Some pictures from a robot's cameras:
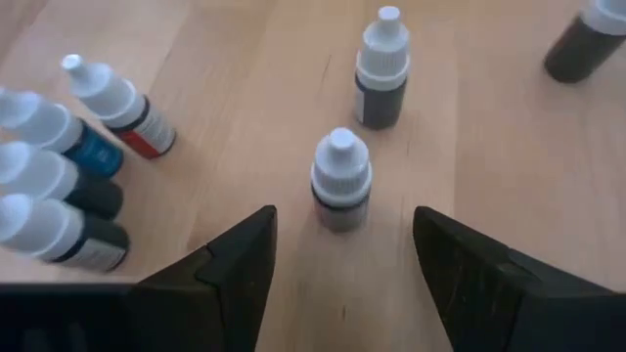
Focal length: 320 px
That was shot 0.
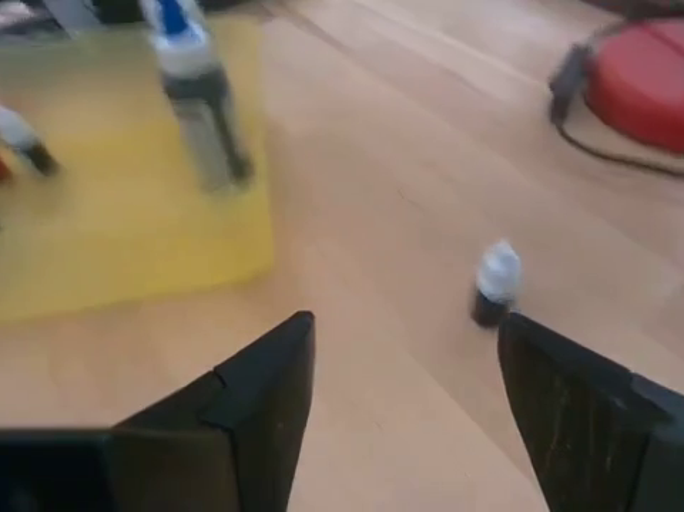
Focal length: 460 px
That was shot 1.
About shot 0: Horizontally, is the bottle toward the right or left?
left
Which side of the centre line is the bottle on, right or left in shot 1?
left
